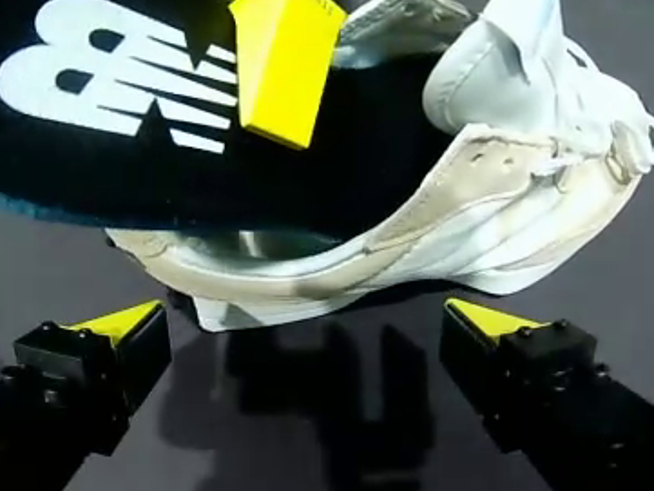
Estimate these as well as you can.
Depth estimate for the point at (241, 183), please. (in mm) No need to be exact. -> 76 mm
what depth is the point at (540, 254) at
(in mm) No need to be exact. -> 158 mm
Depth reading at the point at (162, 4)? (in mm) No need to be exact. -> 59 mm
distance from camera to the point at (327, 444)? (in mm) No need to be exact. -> 177 mm
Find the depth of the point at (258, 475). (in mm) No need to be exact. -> 172 mm
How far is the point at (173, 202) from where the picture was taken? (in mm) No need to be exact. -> 61 mm
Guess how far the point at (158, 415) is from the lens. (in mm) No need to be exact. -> 180 mm
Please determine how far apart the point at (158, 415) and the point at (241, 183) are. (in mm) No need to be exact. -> 166 mm
